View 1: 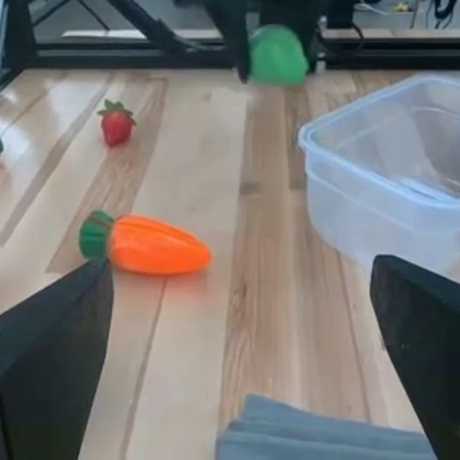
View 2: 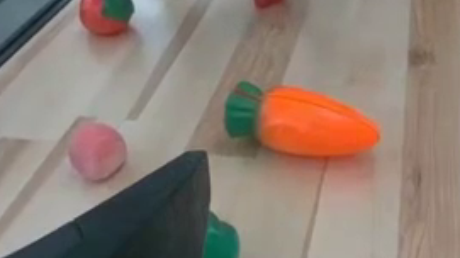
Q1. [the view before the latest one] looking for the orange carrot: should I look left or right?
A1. Left

